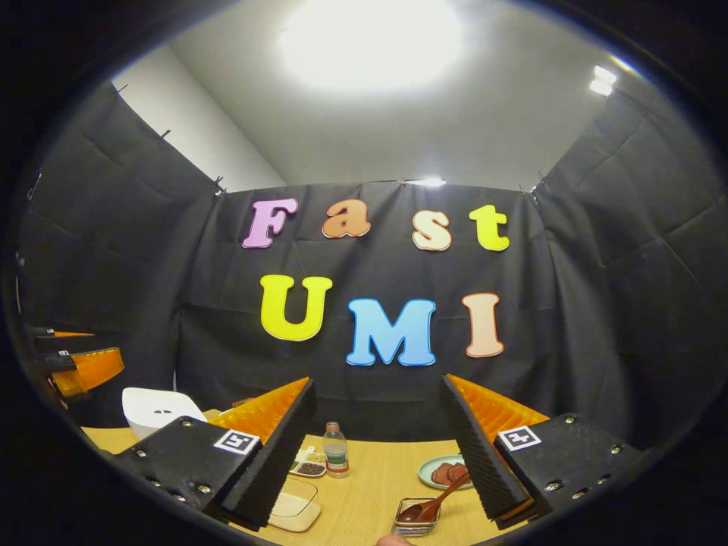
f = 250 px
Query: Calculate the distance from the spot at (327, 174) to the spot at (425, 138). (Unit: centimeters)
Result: 120.0 cm
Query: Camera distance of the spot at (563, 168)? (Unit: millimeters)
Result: 742 mm
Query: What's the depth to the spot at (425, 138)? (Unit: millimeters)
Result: 1825 mm
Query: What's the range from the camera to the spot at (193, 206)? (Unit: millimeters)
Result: 1100 mm
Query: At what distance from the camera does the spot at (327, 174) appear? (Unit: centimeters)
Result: 255.2 cm
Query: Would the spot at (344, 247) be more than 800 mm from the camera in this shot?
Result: yes
